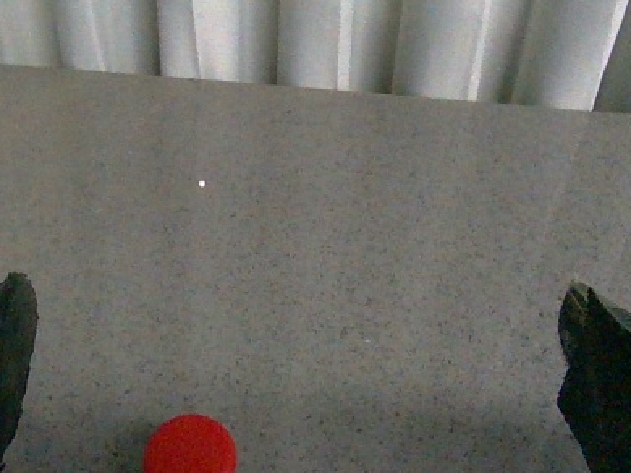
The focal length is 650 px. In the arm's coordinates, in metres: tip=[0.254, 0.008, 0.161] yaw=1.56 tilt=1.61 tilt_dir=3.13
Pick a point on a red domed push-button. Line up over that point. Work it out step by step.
Red domed push-button: pixel (188, 459)
Going straight down, the gripper lands: below the image
Error right in the image ≈ -0.024 m
Error up in the image ≈ 0.094 m
Image right, in the arm's axes = (cos(yaw), sin(yaw)) = (cos(1.56), sin(1.56)) = (0.011, 1.000)
Image up, in the arm's axes = (-sin(yaw), cos(yaw)) = (-1.000, 0.011)
Move = error right × image right + error up × image up = -0.024 × (0.011, 1.000) + 0.094 × (-1.000, 0.011) = (-0.094, -0.023) m
New position = tip + move = (0.254, 0.008) + (-0.094, -0.023) = (0.160, -0.015) m
Distance to move = √((-0.094)² + (-0.023)²) = 0.097 m
Lined up to begin with (within 0.02 m)? 0.097 ≥ 0.02, so no
